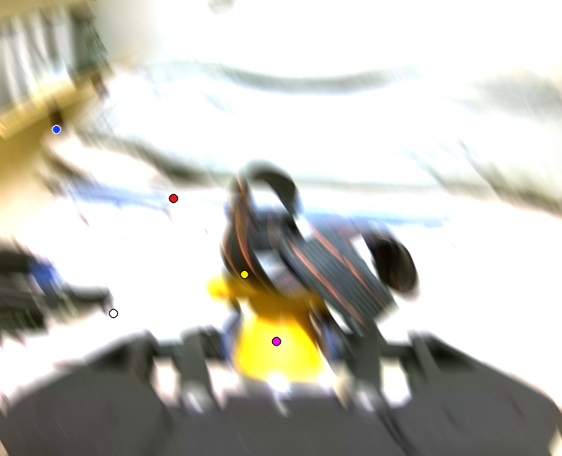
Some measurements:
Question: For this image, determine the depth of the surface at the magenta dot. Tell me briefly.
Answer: It's roughly 11.0 cm from the lens.

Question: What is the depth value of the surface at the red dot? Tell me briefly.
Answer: 65.9 cm or so.

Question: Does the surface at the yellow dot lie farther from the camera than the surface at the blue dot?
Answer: No

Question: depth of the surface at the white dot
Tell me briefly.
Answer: It's roughly 38.9 cm from the lens.

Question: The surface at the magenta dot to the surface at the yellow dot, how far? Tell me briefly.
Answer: Roughly 3.0 cm.

